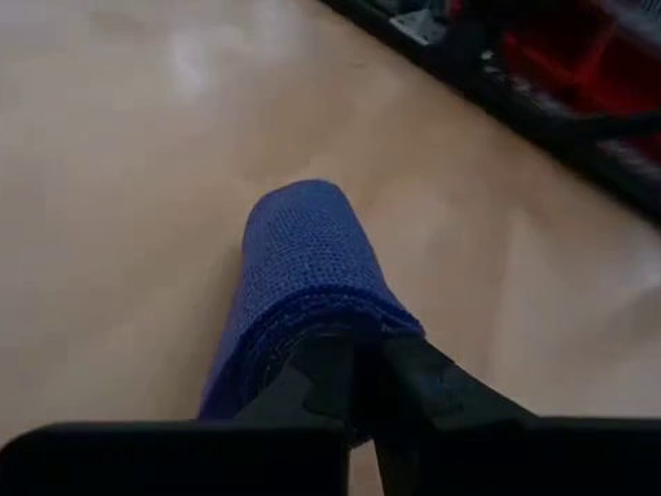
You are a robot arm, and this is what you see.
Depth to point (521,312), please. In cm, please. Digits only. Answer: 26.0
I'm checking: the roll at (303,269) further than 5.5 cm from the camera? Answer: Yes
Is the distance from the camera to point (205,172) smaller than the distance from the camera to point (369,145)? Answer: Yes
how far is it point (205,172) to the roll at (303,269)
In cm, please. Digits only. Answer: 13.0
